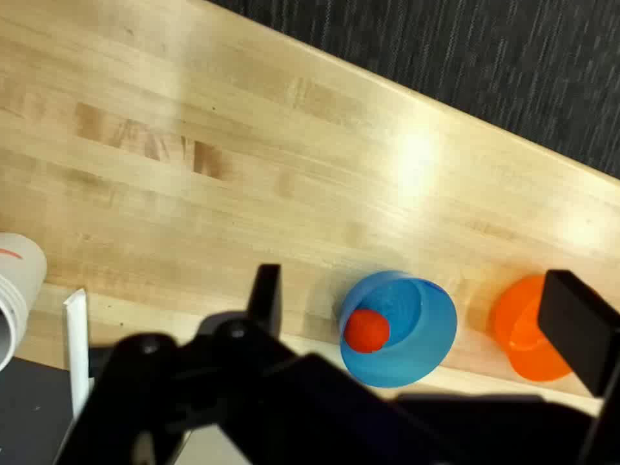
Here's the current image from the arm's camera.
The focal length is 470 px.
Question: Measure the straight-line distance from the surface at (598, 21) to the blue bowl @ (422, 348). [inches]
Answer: About 63.4 in.

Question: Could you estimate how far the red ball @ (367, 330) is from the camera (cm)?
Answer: Estimated at 44.6 cm.

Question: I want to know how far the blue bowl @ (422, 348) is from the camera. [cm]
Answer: 49.3 cm or so.

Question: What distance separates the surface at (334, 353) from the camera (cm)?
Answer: About 49.6 cm from the camera.

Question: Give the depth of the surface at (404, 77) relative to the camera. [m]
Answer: Roughly 1.465 m from the viewpoint.

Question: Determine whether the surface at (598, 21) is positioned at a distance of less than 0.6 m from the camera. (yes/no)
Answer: no

